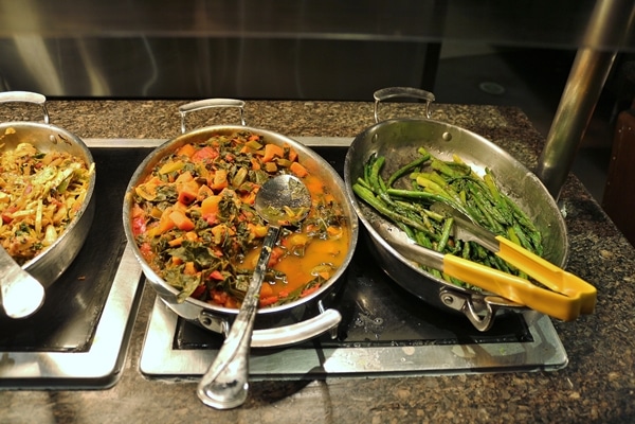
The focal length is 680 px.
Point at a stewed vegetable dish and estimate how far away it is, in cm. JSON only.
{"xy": [230, 226], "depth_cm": 98.7}
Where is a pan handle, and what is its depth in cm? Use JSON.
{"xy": [282, 331], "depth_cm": 82.4}
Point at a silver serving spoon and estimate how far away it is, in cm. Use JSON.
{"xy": [237, 342], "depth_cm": 78.3}
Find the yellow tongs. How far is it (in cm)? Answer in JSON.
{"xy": [502, 282], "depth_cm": 83.3}
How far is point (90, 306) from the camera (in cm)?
93.4
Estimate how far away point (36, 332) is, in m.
0.900
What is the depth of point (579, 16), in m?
0.725
